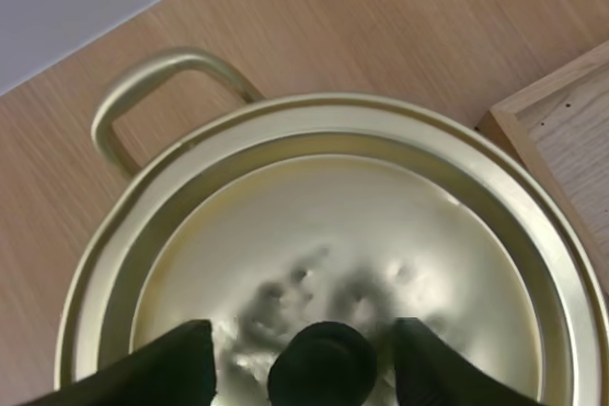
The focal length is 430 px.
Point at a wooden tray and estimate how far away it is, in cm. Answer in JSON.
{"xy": [600, 130], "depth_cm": 19.6}
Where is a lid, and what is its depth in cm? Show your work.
Pixel: (357, 210)
Edges: (69, 294), (600, 290)
Size in pixels = √((600 - 69)² + (294 - 290)²) = 531 px
Real size ≈ 16.7 cm
Distance from the camera = focal length · real size / size in pixels = 430 · 16.7 / 531 = 13.5 cm
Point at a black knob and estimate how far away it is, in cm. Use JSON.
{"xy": [323, 374], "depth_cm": 11.0}
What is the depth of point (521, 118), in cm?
19.8
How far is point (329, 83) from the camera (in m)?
0.22
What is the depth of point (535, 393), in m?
0.13
